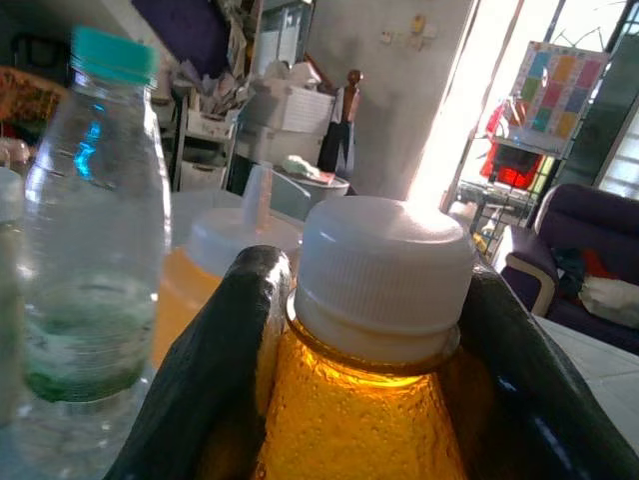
In this image, the depth of the white cap near [381, 271] is roughly 5.9 cm.
From where the picture was taken, point [42, 389] is about 17.6 cm away.
Of the two, point [109, 220] and point [290, 321], the farther is point [109, 220].
The camera is separated from point [325, 242] by 6.3 cm.
Of point [144, 266] and point [540, 348], the one in front from the camera's view is point [540, 348].
The direct distance between point [109, 220] and the white cap near [381, 271] works out to 13.9 cm.
